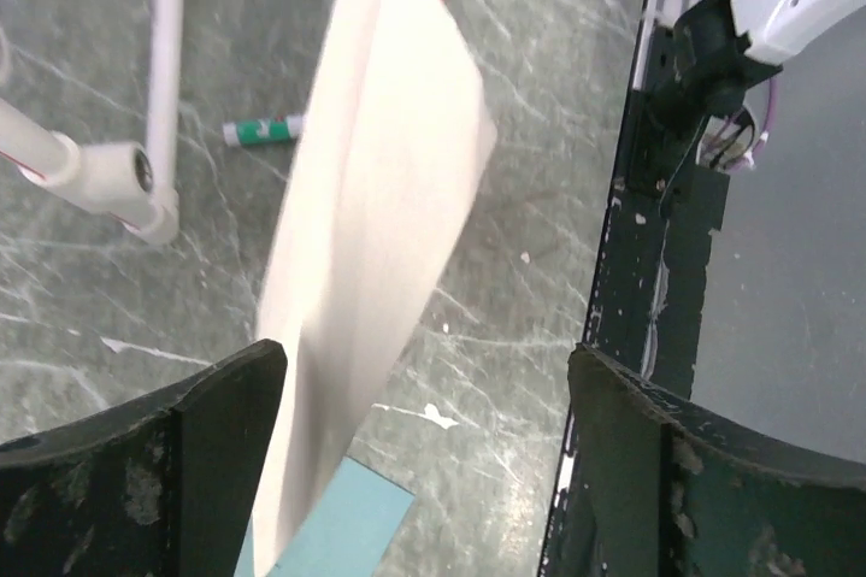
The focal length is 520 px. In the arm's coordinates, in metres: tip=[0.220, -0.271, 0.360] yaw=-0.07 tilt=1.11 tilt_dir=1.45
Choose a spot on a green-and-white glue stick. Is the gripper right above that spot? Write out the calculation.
Green-and-white glue stick: pixel (278, 130)
Spot straight below the gripper: (399, 391)
Offset right in the picture ≈ -0.124 m
Offset up in the picture ≈ 0.240 m
Picture right, in the arm's axes = (cos(yaw), sin(yaw)) = (cos(-0.07), sin(-0.07)) = (0.998, -0.070)
Picture up, in the arm's axes = (-sin(yaw), cos(yaw)) = (0.070, 0.998)
Move = offset right × picture right + offset up × picture up = -0.124 × (0.998, -0.070) + 0.240 × (0.070, 0.998) = (-0.107, 0.248) m
Target = tip + move = (0.220, -0.271) + (-0.107, 0.248) = (0.113, -0.023) m
Distance to move = √((-0.107)² + 0.248²) = 0.270 m
Lined up (within 0.02 m)? 0.270 ≥ 0.02, so no
